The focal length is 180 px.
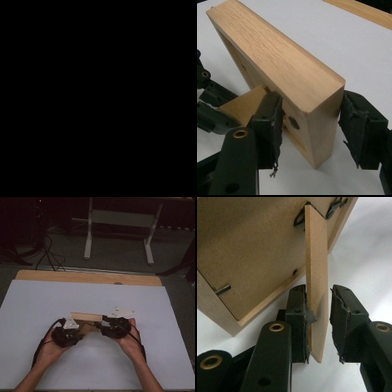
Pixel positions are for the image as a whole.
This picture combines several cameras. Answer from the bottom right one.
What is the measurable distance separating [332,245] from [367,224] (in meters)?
0.06

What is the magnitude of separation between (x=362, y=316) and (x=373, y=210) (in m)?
0.20

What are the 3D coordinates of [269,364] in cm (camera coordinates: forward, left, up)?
(5.1, 0.7, -2.0)

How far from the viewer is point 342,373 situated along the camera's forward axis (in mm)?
125

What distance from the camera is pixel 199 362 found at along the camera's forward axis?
0.06 metres

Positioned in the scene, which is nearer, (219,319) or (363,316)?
(363,316)

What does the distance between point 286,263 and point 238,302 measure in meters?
0.04

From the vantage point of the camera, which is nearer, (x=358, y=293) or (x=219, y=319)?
(x=219, y=319)

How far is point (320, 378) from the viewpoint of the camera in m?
0.12

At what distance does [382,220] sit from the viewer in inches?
7.93

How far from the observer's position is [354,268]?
0.552ft

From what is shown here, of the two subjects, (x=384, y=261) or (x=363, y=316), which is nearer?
(x=363, y=316)

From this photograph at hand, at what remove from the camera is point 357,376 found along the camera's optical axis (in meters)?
0.12

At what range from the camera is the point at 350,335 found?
71mm

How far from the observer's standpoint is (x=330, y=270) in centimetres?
16.7

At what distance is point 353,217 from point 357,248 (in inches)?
1.88

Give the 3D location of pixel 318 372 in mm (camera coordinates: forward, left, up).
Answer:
(125, -17, -56)
